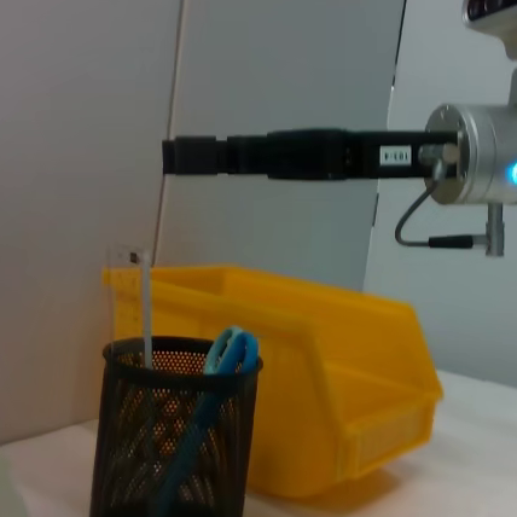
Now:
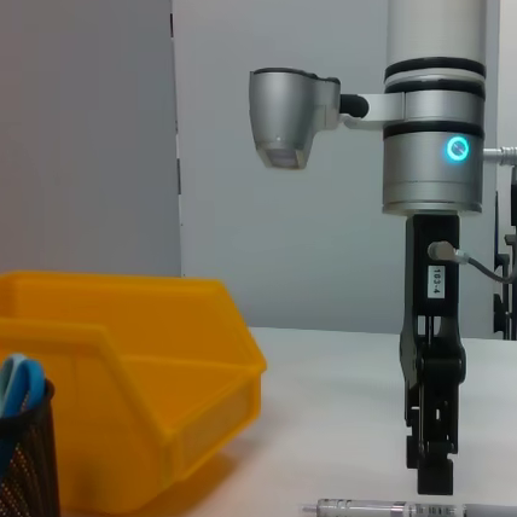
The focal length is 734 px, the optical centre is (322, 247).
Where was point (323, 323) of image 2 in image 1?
[494, 377]
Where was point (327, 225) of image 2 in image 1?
[514, 280]
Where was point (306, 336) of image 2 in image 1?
[476, 385]
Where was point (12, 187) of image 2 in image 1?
[237, 193]
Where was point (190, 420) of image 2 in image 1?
[369, 424]
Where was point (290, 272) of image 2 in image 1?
[468, 320]
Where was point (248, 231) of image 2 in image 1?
[433, 273]
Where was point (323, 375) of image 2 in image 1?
[491, 424]
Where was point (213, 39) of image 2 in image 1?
[431, 86]
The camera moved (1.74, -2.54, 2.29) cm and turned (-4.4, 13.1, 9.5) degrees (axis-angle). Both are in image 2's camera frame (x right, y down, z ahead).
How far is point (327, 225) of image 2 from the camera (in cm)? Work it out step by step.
Match in image 1: (514, 280)
Lens distortion: small
Without the rotation = (514, 280) rotated by (4.4, -13.1, -9.5) degrees = (341, 206)
Parallax in y = 206 - 225 = -19 px
Pixels from centre = 206 - 247 = -41 px
Depth = (focal length * move down - pixels from centre * move ahead) / parallax = (734 * (-2.54) - (-41) * 2.29) / (-19) = (-1864.36 - (-93.89)) / (-19) = -1770.47 / (-19) = 93.2 cm
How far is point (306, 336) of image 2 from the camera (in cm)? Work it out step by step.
Match in image 1: (476, 385)
Lens distortion: small
Without the rotation = (476, 385) rotated by (4.4, -13.1, -9.5) degrees = (321, 312)
Parallax in y = 312 - 336 = -24 px
Pixels from centre = 312 - 247 = 65 px
Depth = (focal length * move down - pixels from centre * move ahead) / parallax = (734 * (-2.54) - 65 * 2.29) / (-24) = (-1864.36 - 148.85) / (-24) = -2013.21 / (-24) = 83.9 cm
